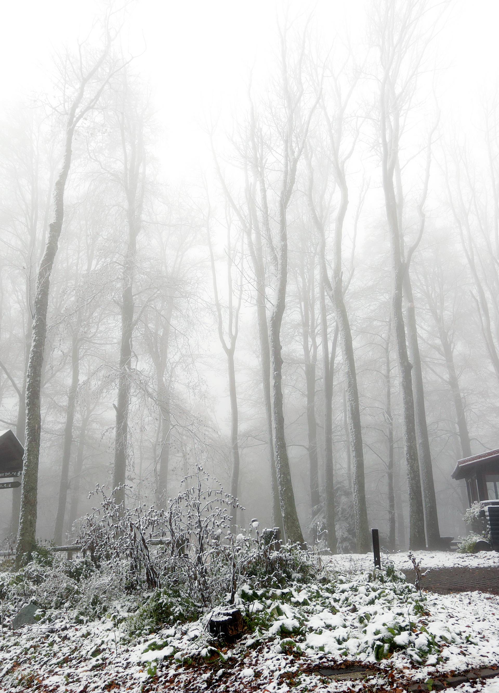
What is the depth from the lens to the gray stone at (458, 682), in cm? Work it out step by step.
Edges: (446, 683), (468, 679)
Real size across the view ≈ 17.2 cm
Size in pixels = √((468 - 446)² + (683 - 679)²) = 22 px
Focal length ≈ 420 px
Distance from the camera = focal length · real size / size in pixels = 420 · 17.2 / 22 = 328.4 cm
